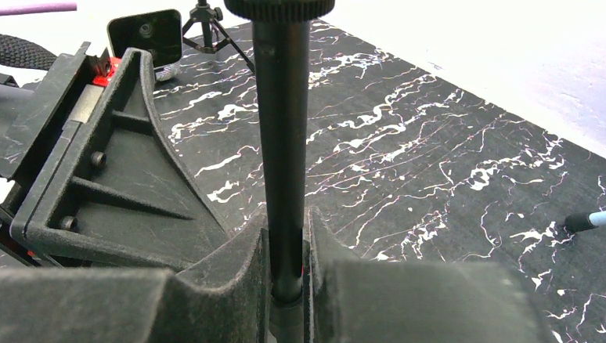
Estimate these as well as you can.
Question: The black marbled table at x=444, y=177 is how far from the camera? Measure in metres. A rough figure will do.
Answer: Close to 0.41m.

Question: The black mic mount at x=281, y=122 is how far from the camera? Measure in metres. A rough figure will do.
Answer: Close to 0.08m.

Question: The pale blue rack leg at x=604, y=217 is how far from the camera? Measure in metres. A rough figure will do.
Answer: Close to 0.33m.

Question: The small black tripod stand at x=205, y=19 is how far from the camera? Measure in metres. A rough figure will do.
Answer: Close to 0.55m.

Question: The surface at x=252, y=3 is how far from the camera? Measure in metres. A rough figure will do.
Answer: Close to 0.06m.

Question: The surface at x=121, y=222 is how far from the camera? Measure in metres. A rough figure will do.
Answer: Close to 0.13m.

